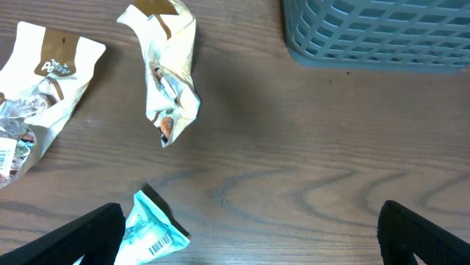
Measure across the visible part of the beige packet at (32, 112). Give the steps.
True span: about 20.1 cm
Edge pixels: (6, 184), (63, 32)
Apparent span = sqrt((63 - 6)^2 + (184 - 32)^2) = 162 px
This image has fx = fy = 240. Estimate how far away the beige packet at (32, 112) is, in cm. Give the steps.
Distance from the camera = focal length * true span / apparent span = 240 * 20.1 / 162 = 29.8 cm
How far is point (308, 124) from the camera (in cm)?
35.9
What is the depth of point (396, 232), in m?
0.083
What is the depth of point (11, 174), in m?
0.257
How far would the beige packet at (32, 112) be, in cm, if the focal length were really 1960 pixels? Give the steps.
Distance from the camera = focal length * true span / apparent span = 1960 * 20.1 / 162 = 243.2 cm
